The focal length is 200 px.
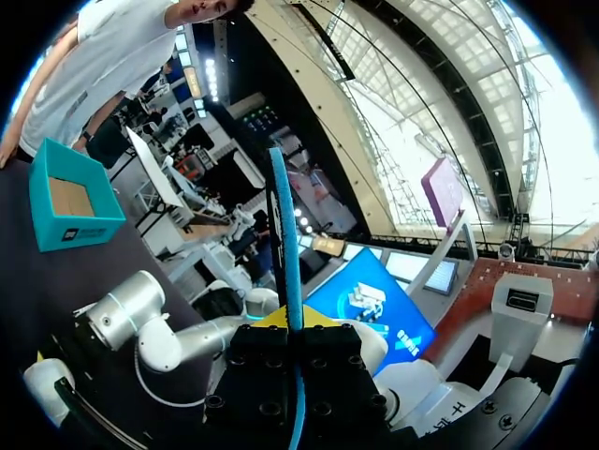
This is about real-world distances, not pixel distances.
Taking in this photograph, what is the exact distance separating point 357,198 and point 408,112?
331.1cm

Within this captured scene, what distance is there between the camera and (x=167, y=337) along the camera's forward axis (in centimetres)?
29.4

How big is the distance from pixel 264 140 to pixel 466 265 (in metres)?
6.819

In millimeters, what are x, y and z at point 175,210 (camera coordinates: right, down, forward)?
(-1569, -247, 2188)

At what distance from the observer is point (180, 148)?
5.689 metres

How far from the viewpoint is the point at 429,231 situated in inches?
171.43

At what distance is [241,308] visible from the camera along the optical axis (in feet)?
4.925

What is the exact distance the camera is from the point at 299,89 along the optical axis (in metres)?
5.411

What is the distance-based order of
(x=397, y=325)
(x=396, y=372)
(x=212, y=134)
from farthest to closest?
(x=212, y=134) → (x=397, y=325) → (x=396, y=372)

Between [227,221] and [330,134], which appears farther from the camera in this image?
[330,134]

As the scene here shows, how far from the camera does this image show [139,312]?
268mm

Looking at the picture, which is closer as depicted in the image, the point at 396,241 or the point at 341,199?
the point at 396,241

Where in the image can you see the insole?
(284,234)

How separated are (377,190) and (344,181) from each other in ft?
3.910

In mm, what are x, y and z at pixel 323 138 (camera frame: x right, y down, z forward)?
(874, -3123, 6238)

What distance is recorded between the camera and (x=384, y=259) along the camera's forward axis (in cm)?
369.4

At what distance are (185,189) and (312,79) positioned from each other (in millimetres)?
5526

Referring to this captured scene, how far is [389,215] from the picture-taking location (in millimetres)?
6096
